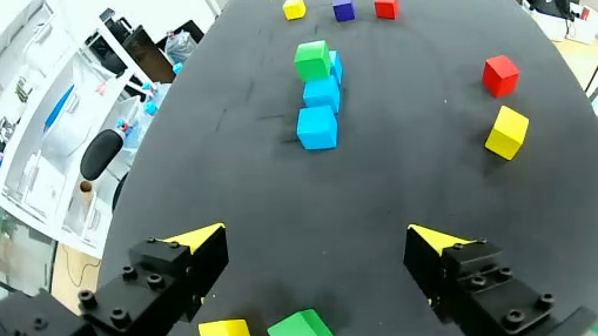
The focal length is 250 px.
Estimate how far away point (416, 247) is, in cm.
9.1
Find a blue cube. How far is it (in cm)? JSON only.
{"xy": [317, 121], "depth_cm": 22.4}
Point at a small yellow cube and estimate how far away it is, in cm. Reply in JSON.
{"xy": [294, 8], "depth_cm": 39.9}
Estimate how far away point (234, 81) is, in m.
0.356
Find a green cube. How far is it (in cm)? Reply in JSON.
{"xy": [311, 55], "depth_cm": 23.4}
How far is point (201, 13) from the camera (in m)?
2.409
